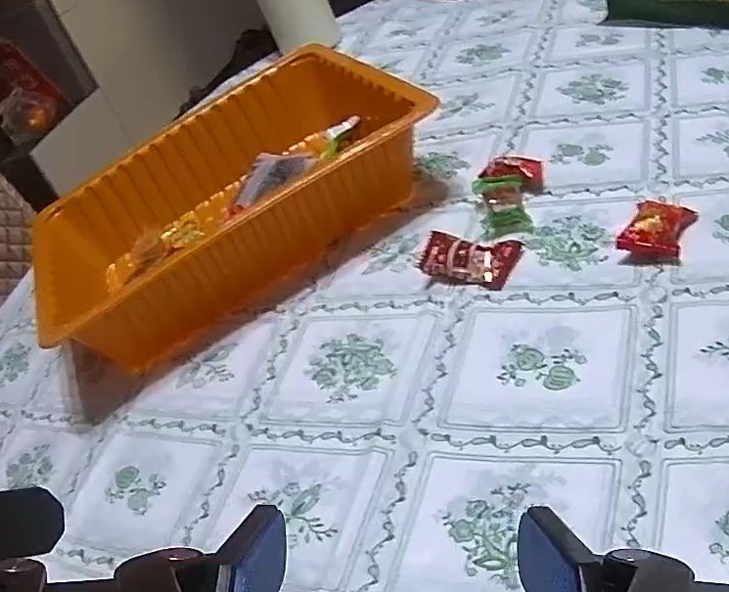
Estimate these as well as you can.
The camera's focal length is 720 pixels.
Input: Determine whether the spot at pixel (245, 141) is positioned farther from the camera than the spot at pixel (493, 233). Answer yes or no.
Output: Yes
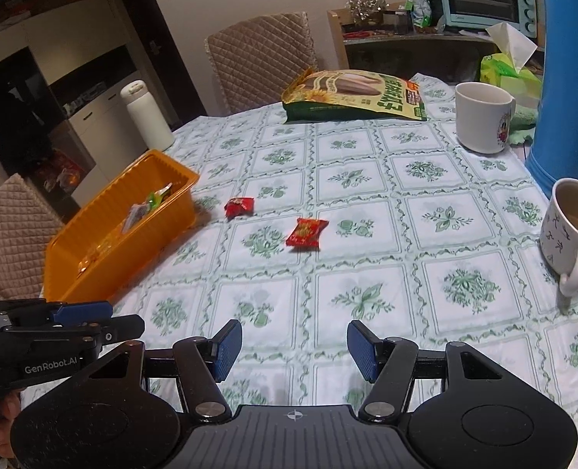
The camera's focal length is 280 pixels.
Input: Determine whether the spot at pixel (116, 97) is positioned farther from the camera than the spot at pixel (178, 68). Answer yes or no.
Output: No
